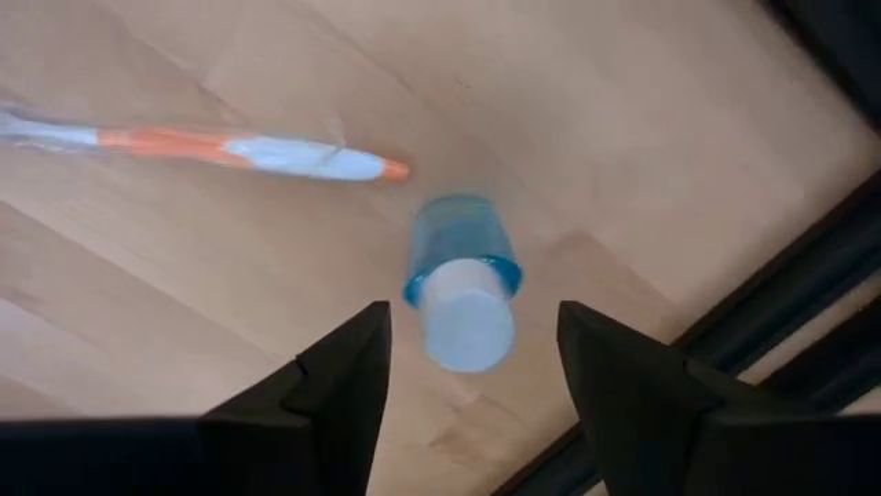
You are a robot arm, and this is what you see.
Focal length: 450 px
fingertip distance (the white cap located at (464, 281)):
10 mm.
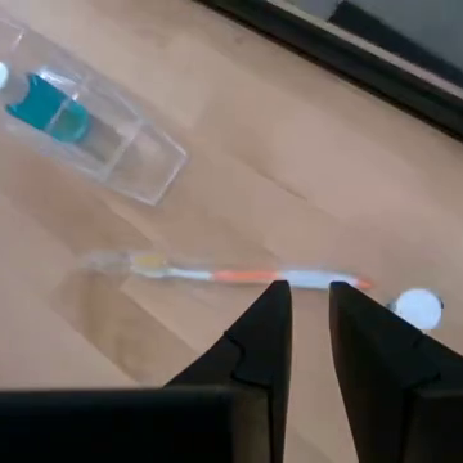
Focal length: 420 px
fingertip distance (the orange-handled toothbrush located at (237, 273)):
213 mm.
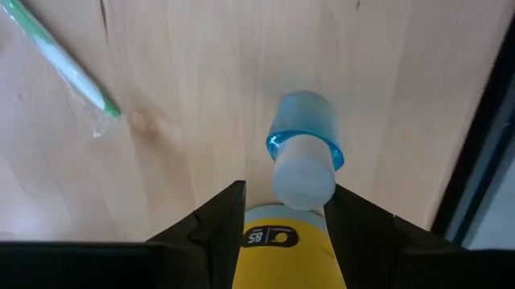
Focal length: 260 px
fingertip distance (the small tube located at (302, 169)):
23 mm.
